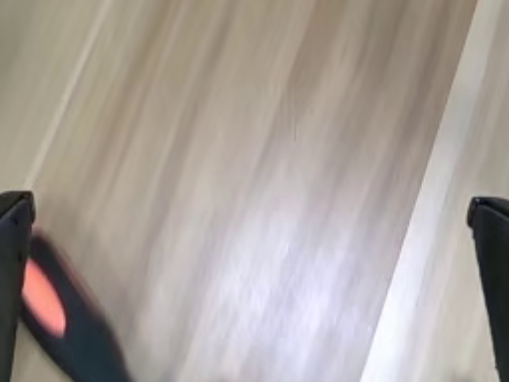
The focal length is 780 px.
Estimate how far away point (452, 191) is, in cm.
26.3
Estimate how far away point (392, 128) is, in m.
0.28
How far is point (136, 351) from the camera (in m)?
0.27
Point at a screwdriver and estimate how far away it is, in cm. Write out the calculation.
Location: (62, 317)
Endpoints: (70, 377), (116, 343)
Apparent size = √((116 - 70)² + (377 - 343)²) = 57 px
Real size ≈ 1.9 cm
Distance from the camera = focal length · real size / apparent size = 780 · 1.9 / 57 = 26.0 cm
